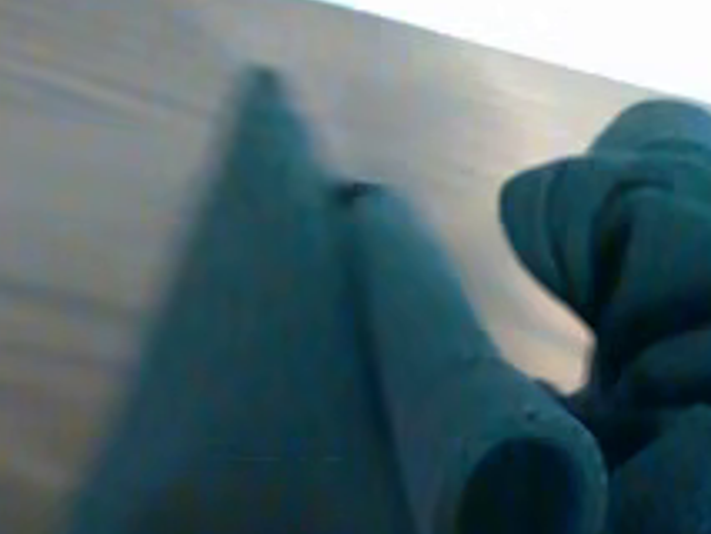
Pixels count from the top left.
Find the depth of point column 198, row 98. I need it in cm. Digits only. 39.0
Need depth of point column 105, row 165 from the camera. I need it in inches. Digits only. 14.6
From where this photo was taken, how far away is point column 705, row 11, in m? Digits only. 0.404
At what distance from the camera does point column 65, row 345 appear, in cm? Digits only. 34.5
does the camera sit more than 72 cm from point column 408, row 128 no
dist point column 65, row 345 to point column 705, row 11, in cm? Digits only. 25.4
